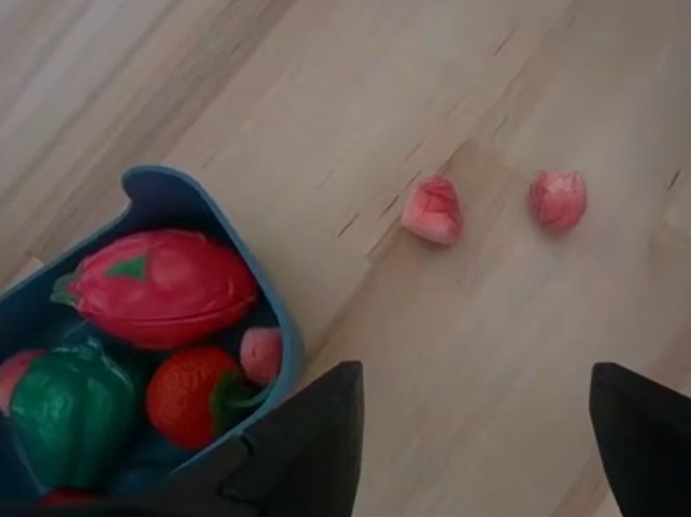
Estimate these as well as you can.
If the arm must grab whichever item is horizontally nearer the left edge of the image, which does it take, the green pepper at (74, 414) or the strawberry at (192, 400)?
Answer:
The green pepper.
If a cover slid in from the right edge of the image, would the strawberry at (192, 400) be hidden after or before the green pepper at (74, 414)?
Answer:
Before.
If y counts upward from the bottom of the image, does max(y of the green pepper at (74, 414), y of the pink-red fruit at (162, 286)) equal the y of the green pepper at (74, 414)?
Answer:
No.
